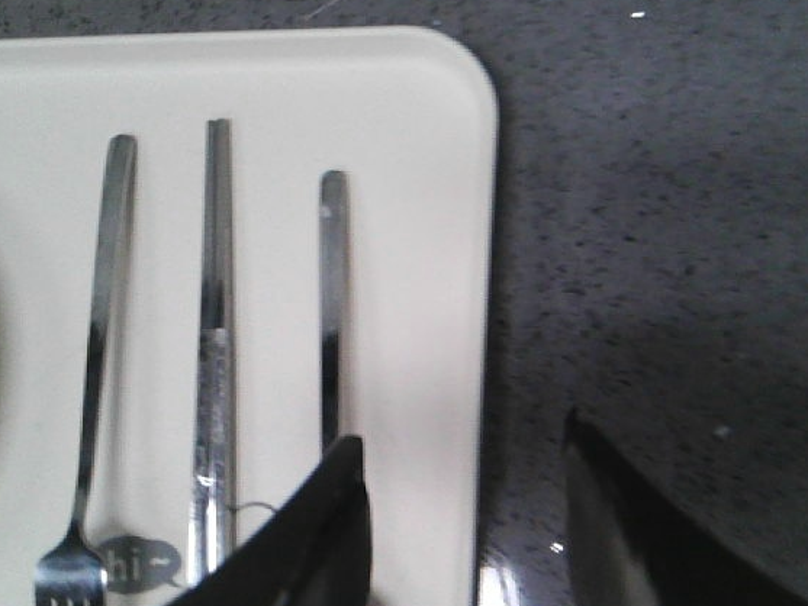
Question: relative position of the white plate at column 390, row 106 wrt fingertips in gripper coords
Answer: Left 1.0 inches, then up 1.7 inches, then forward 6.1 inches.

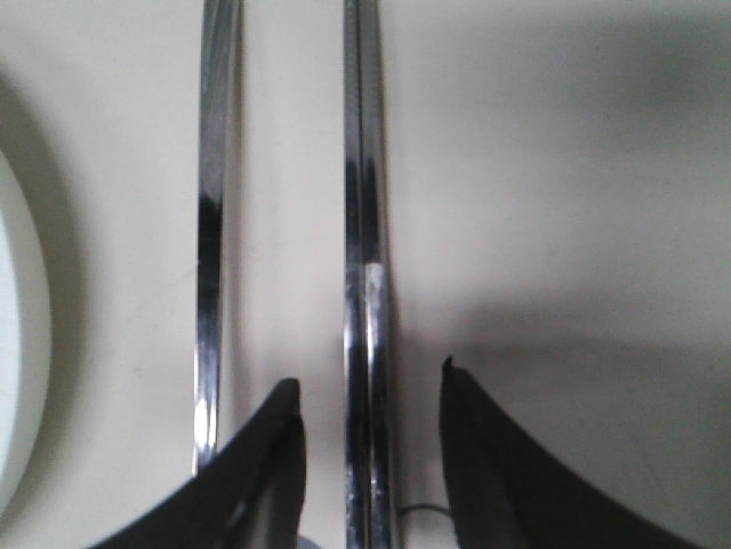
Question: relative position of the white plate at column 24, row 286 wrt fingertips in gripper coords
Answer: Left 3.3 inches, then up 0.7 inches, then forward 1.1 inches.

